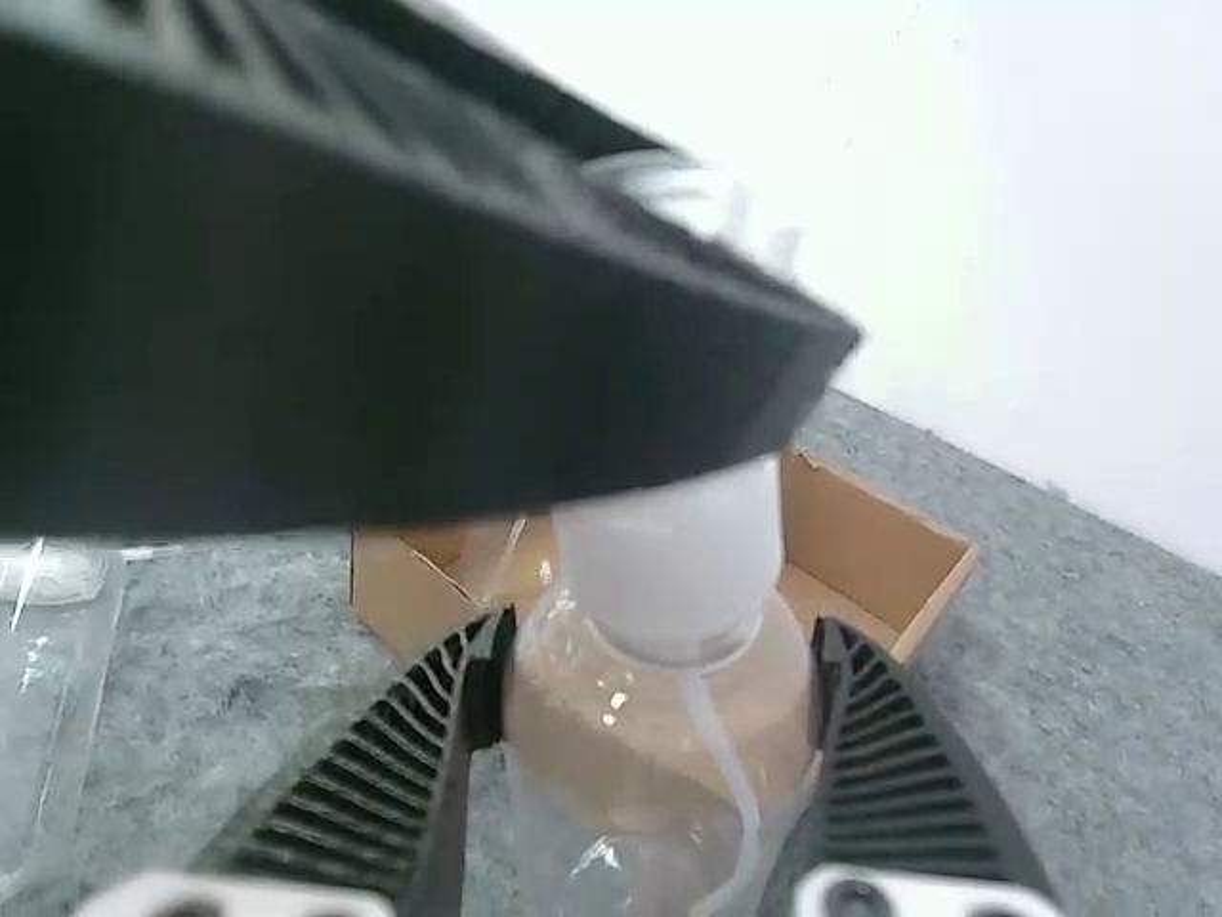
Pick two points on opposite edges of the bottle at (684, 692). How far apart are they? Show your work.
Real span ≈ 4.1 cm
Edges: (507, 709), (809, 681)
Apparent span = √((809 - 507)² + (709 - 681)²) = 303 px
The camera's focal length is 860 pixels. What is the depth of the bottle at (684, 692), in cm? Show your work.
Depth = focal length × real span / apparent span = 860 × 4.1 / 303 = 11.6 cm
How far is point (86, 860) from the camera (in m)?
0.214
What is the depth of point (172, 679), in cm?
25.8
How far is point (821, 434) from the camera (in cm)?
44.9
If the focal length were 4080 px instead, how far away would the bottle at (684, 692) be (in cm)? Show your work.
Depth = focal length × real span / apparent span = 4080 × 4.1 / 303 = 55.2 cm
